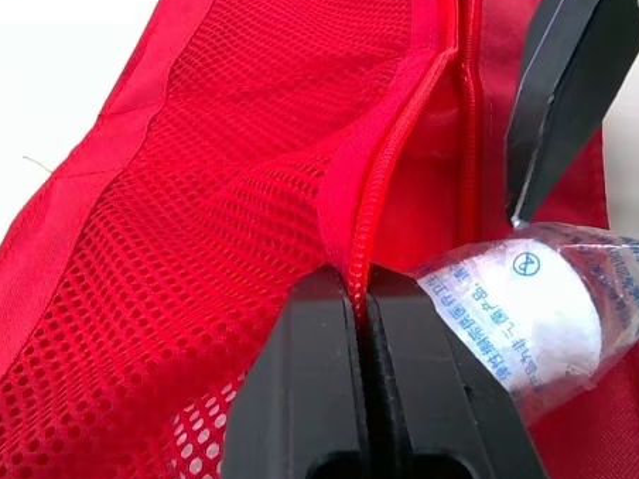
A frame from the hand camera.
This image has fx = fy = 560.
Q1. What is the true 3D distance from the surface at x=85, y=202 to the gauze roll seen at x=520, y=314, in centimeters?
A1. roughly 12.9 cm

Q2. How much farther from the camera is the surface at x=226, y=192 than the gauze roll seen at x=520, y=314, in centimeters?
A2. The gap is 5.2 cm.

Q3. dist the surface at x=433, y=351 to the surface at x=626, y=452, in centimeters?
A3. My estimate is 7.2 cm.

